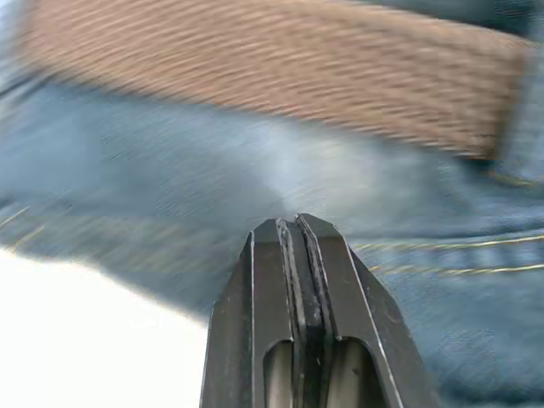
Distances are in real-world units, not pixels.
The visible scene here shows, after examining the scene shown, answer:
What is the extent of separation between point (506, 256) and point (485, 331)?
0.069 ft

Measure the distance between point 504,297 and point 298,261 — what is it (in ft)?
0.200

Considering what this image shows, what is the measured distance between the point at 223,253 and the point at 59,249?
0.052 meters

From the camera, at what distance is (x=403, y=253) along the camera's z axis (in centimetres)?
9.7

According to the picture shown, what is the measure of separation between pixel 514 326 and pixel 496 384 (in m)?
0.015

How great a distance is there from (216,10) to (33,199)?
0.263 feet

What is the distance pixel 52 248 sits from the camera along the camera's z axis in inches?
4.18

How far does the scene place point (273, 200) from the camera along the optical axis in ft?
0.333

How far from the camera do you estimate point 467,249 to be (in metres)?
0.095

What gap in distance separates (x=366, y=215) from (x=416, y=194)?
0.015 metres

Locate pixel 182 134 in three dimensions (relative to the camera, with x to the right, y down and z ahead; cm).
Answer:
(-2.7, -2.1, 10.3)

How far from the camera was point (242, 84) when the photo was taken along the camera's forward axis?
0.324ft

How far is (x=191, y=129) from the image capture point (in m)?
0.102

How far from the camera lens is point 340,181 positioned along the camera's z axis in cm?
10.1

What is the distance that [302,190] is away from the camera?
101mm

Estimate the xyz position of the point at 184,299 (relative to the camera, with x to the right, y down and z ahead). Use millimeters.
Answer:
(-26, 28, 100)

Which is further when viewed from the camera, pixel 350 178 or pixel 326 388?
pixel 350 178

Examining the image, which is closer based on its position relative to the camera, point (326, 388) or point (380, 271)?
point (326, 388)

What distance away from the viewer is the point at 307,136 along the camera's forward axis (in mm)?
100

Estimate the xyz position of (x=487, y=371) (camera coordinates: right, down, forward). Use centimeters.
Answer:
(5.4, 4.2, 8.6)
